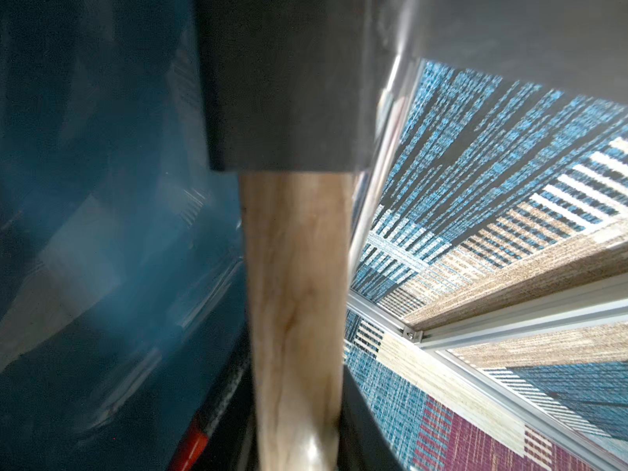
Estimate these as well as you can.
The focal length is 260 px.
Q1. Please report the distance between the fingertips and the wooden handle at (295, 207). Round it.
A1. 7 cm

